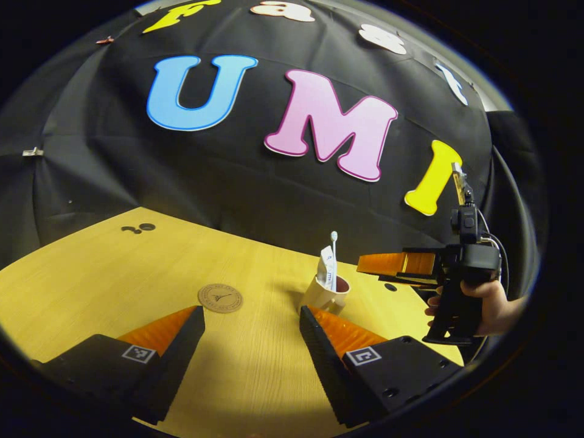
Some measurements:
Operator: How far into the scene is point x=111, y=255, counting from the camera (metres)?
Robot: Estimated at 0.270 m.
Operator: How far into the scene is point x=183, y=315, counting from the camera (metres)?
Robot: Estimated at 0.108 m.
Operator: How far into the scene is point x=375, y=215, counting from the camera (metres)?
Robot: Estimated at 0.603 m.
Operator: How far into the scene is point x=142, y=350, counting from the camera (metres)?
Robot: Estimated at 0.052 m.
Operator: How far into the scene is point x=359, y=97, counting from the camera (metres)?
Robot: Estimated at 0.450 m.
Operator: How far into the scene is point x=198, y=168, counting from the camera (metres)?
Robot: Estimated at 0.515 m.
